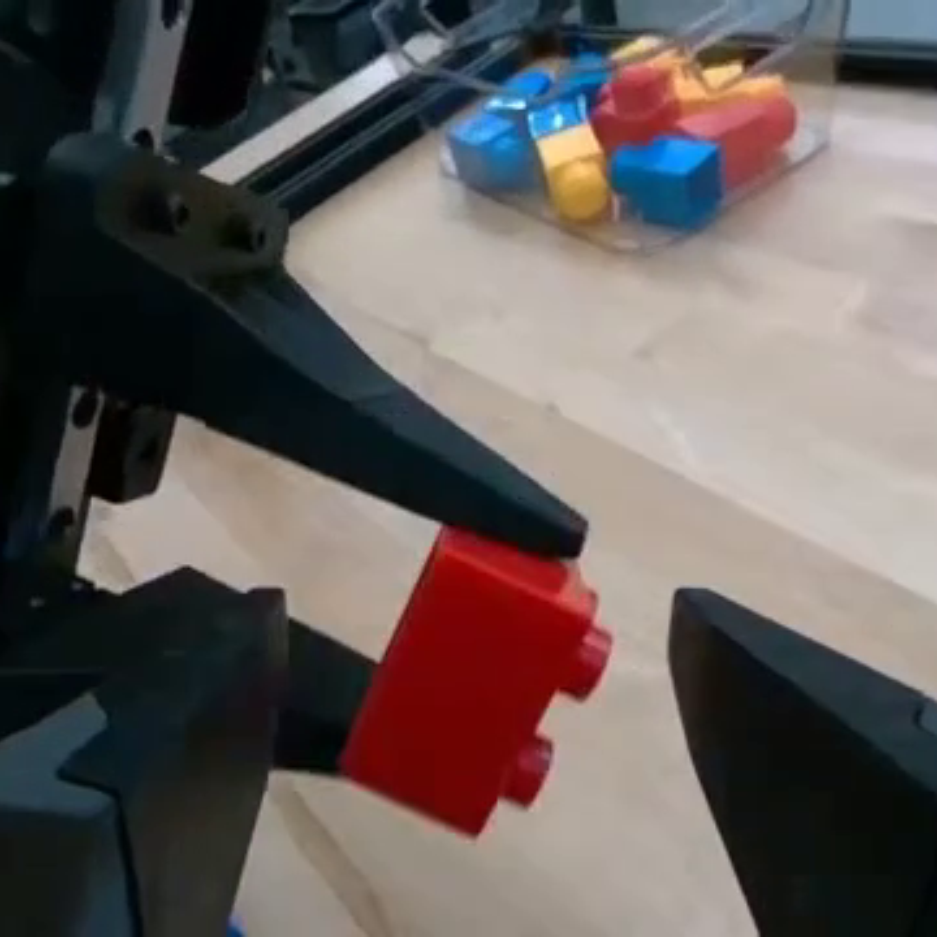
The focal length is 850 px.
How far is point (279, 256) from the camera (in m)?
0.134
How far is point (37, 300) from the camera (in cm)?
10.7
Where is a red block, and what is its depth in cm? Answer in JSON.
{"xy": [501, 646], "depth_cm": 10.3}
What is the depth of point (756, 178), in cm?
45.1
